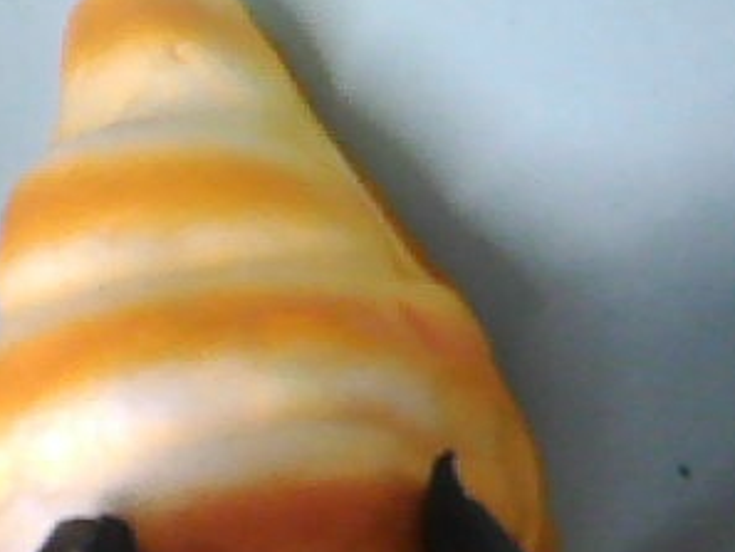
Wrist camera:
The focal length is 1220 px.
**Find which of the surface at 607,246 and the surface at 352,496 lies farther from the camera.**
the surface at 607,246

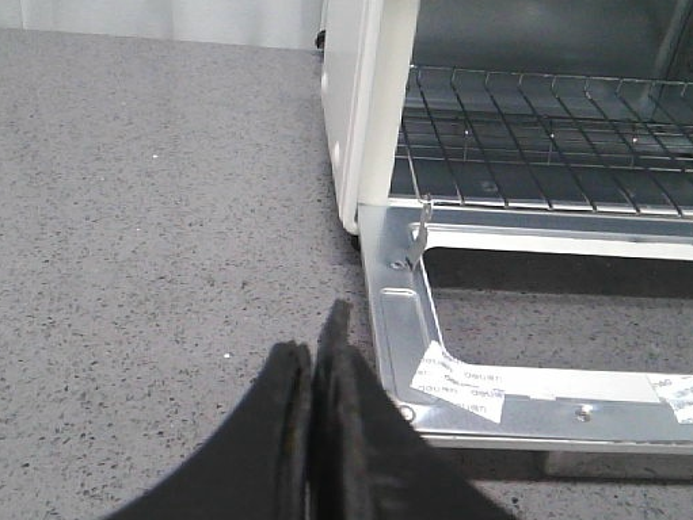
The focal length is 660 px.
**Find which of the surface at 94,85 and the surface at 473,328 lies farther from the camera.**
the surface at 94,85

